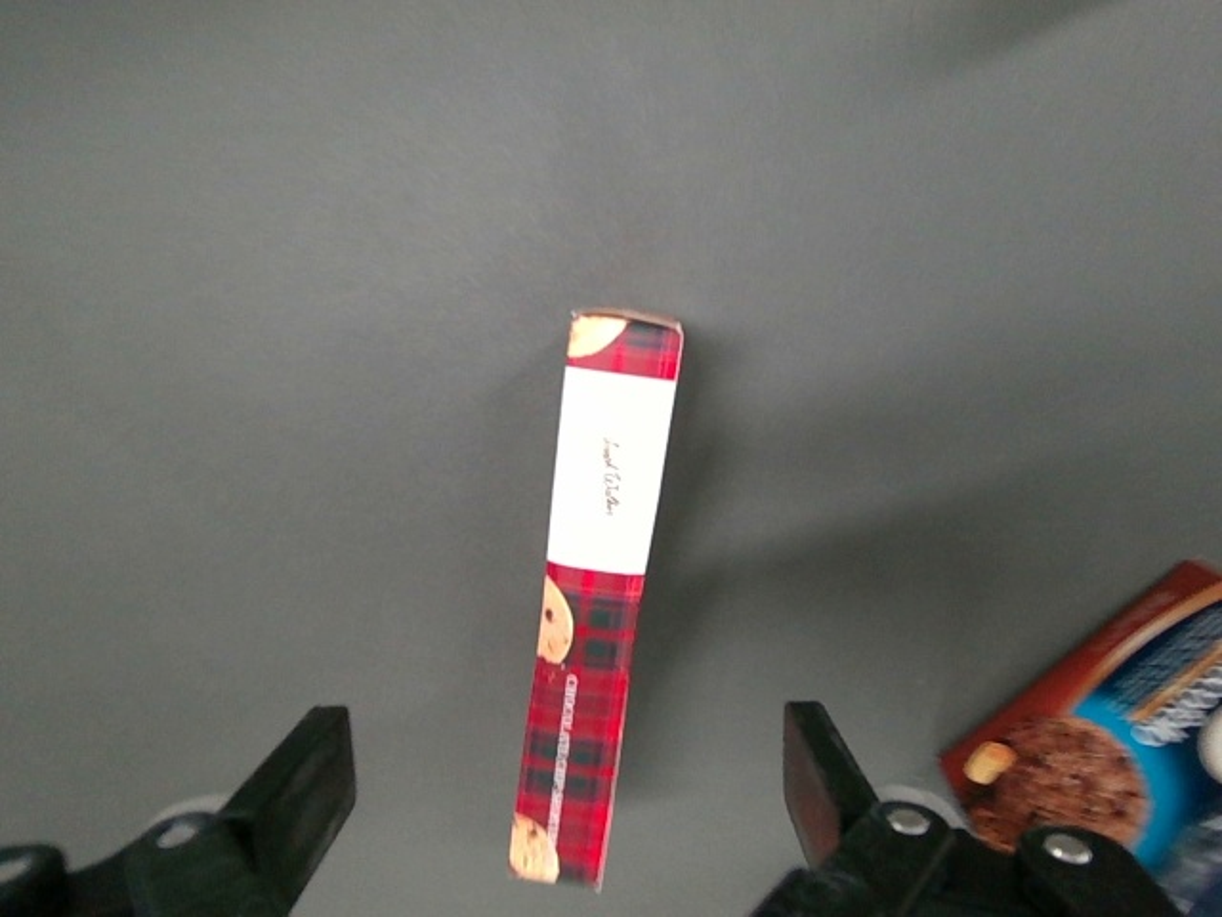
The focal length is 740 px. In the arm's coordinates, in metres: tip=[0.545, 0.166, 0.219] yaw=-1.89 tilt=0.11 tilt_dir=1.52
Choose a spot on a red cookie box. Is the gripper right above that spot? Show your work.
Red cookie box: at (598, 598)
Going straight down, the gripper lands at: (610, 558)
Error right in the image ≈ -0.004 m
Error up in the image ≈ -0.015 m
Image right, in the arm's axes = (cos(yaw), sin(yaw)) = (cos(-1.89), sin(-1.89)) = (-0.314, -0.949)
Image up, in the arm's axes = (-sin(yaw), cos(yaw)) = (0.949, -0.314)
Move = error right × image right + error up × image up = -0.004 × (-0.314, -0.949) + (-0.015) × (0.949, -0.314) = (-0.013, 0.009) m
Goal = tip + move = (0.545, 0.166) + (-0.013, 0.009) = (0.532, 0.175) m
Length of the move = √((-0.013)² + 0.009²) = 0.016 m
Lined up (within 0.02 m)? 0.016 < 0.02, so yes
